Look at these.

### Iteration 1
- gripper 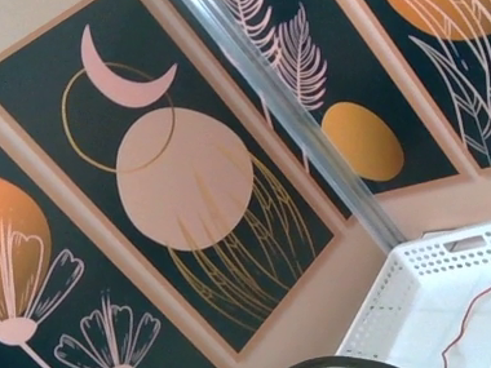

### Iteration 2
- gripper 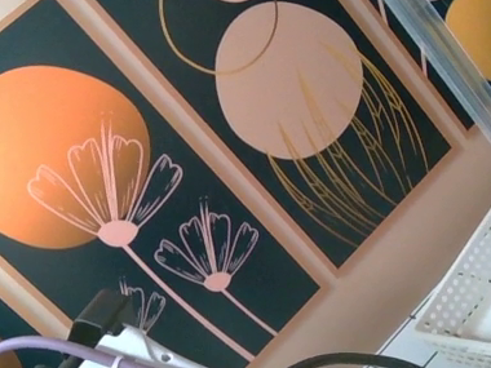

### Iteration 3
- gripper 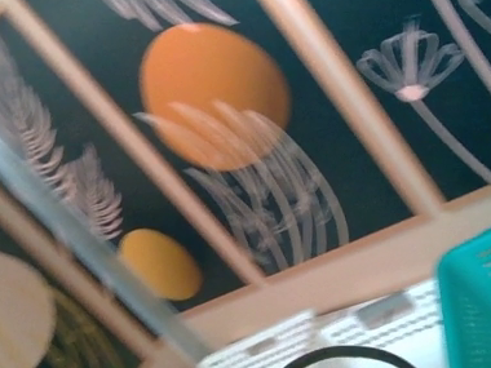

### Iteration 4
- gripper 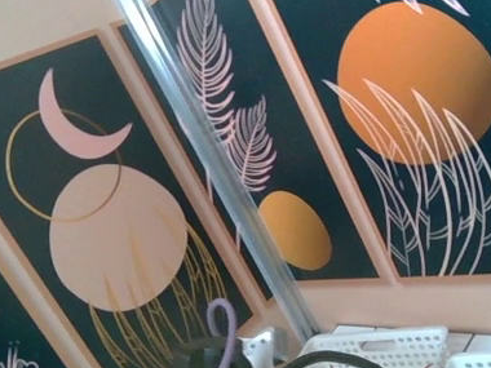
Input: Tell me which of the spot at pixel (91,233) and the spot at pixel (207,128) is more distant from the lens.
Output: the spot at pixel (207,128)
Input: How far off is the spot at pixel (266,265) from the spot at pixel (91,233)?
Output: around 377 mm
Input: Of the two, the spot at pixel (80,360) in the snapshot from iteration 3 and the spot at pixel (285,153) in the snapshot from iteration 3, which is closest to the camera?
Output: the spot at pixel (285,153) in the snapshot from iteration 3
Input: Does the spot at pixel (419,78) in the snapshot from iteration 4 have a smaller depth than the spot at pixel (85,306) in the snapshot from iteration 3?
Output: yes
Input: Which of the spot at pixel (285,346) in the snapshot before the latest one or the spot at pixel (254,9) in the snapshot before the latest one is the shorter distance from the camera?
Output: the spot at pixel (254,9) in the snapshot before the latest one
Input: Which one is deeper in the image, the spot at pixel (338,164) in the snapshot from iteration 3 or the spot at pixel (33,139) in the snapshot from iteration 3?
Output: the spot at pixel (33,139) in the snapshot from iteration 3
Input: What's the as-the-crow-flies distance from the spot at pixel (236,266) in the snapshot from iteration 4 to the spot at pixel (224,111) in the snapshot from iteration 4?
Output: around 307 mm
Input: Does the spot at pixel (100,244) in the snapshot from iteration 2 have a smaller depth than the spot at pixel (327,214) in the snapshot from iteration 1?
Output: yes
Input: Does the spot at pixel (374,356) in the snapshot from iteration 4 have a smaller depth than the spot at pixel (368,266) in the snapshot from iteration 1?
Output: yes
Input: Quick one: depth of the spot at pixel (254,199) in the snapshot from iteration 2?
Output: around 816 mm
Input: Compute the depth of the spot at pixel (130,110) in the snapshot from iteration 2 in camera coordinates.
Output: around 769 mm
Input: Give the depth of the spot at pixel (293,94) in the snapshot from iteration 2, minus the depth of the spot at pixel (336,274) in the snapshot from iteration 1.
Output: -165 mm
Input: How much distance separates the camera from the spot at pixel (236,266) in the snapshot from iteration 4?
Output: around 1022 mm
